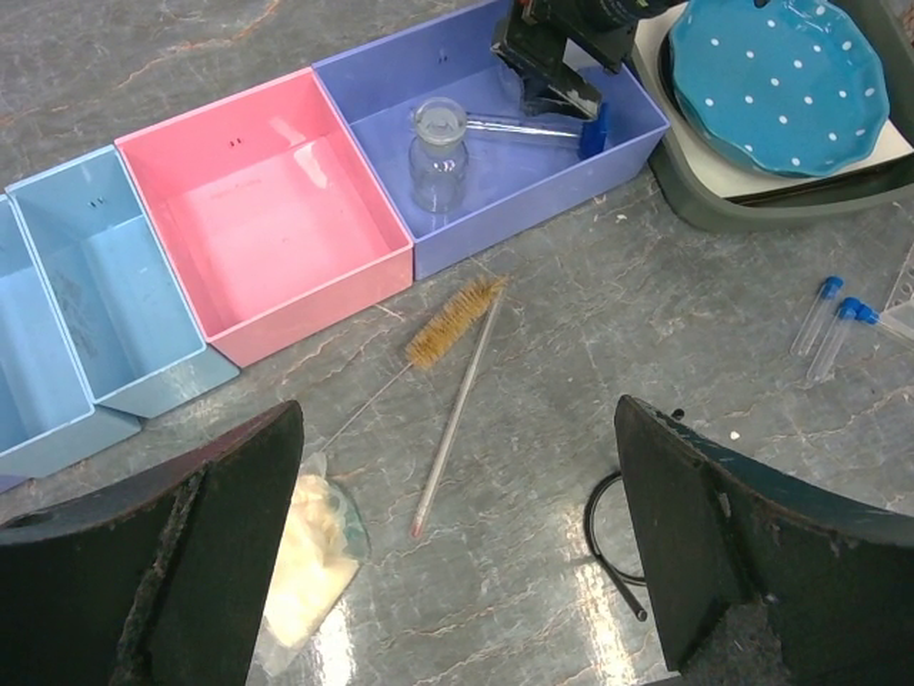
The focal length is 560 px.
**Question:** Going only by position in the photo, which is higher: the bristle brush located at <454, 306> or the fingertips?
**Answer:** The bristle brush located at <454, 306>.

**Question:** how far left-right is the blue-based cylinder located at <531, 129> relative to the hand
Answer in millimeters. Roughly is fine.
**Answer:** 61 mm right.

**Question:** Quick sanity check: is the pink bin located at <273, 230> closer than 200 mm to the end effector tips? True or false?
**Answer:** False.

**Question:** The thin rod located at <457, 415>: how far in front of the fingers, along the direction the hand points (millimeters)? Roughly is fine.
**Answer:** 147 mm.

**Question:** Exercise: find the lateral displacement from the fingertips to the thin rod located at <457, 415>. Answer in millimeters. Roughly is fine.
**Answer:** 4 mm left.

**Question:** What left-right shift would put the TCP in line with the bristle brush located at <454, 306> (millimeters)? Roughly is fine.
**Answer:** 6 mm left.

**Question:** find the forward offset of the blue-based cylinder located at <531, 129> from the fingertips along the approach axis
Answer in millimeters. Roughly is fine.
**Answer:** 375 mm.

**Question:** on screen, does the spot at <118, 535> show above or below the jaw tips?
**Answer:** Below.

